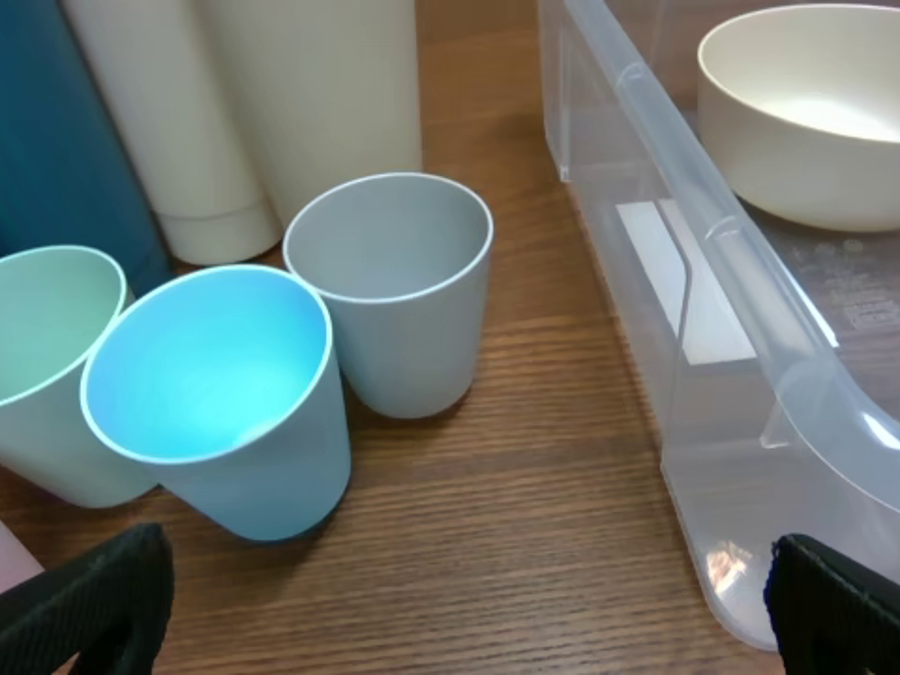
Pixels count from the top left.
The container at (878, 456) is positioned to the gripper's right.
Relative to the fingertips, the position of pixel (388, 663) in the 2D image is lower.
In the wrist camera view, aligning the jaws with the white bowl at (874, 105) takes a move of 0.244 m right and 0.038 m up.
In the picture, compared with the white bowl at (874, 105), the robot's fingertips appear lower.
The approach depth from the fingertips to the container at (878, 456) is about 0.019 m.
